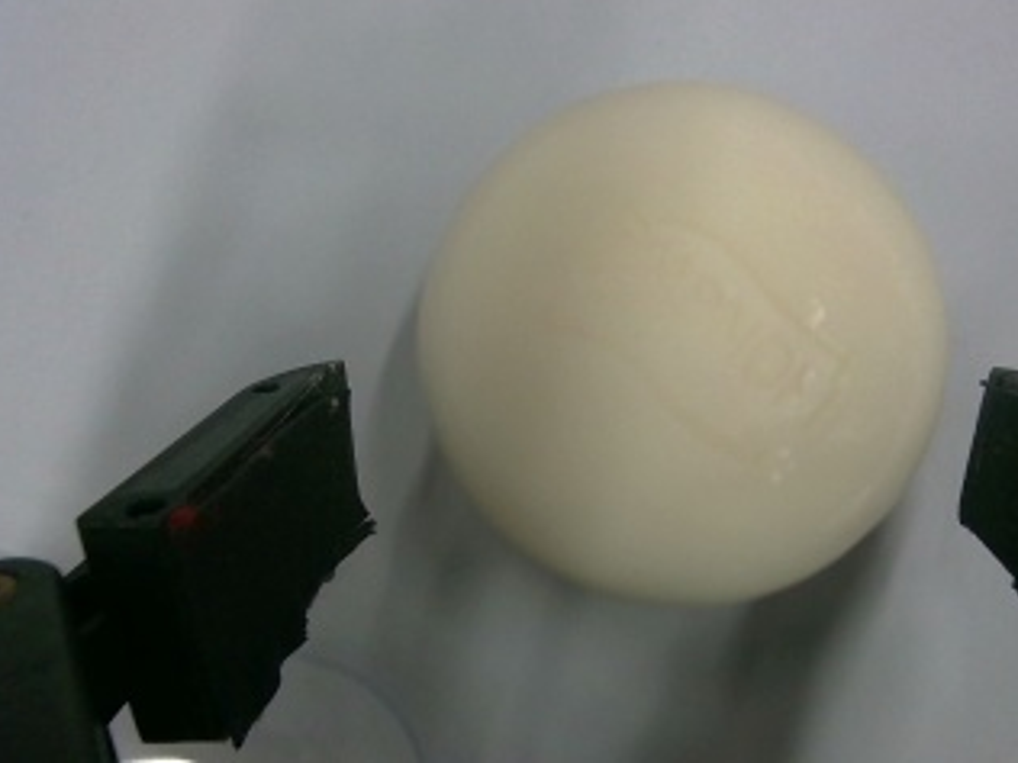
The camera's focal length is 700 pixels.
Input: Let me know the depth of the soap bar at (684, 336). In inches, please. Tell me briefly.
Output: 3.2 inches from the camera.
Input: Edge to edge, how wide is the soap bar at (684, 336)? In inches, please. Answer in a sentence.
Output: I'd put it at 2.4 inches.
